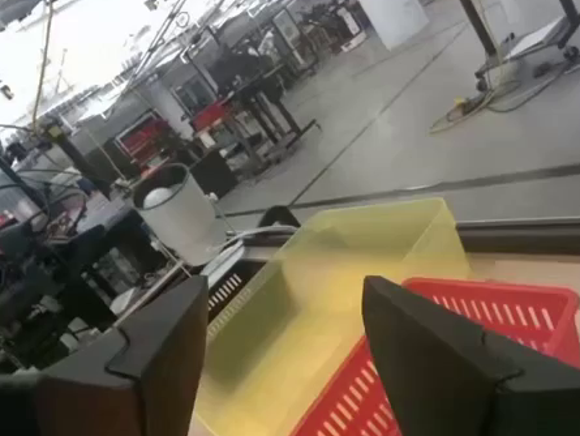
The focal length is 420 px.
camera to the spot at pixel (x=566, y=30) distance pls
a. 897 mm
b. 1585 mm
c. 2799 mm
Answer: c
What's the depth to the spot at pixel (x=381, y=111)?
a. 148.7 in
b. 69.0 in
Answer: a
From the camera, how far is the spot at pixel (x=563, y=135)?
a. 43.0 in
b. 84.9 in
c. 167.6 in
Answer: b
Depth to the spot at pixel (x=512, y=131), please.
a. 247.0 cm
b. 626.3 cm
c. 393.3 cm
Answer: a
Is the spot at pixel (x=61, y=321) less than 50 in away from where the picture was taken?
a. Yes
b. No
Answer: a
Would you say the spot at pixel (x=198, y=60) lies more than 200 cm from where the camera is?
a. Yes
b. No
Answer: a
